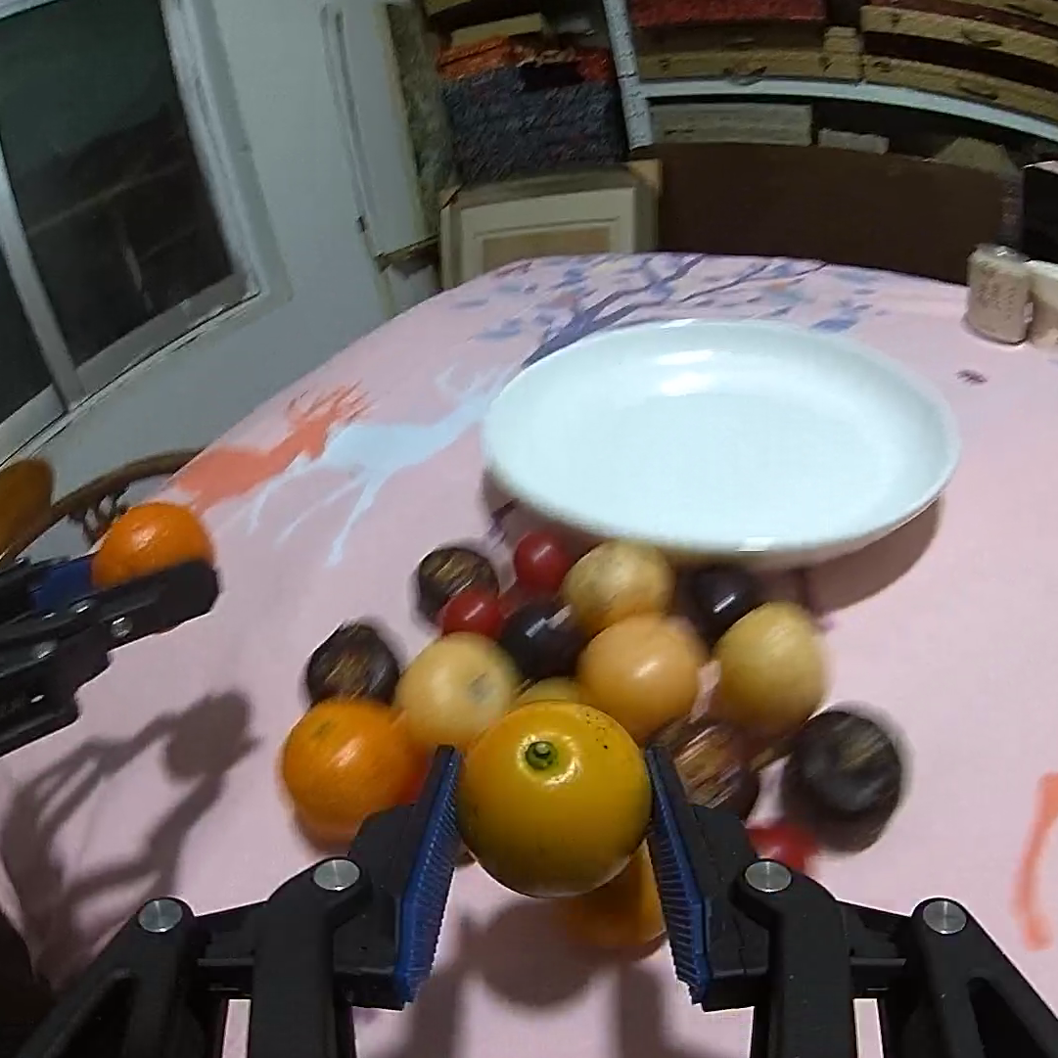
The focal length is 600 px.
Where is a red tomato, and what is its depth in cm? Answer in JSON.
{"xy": [478, 608], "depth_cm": 22.8}
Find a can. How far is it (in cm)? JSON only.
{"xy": [999, 272], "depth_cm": 37.6}
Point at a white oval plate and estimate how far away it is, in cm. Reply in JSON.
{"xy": [749, 439], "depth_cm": 32.0}
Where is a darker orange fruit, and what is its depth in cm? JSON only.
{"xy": [151, 537], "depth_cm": 15.8}
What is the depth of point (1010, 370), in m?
0.379
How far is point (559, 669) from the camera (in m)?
0.215
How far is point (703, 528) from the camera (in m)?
0.271
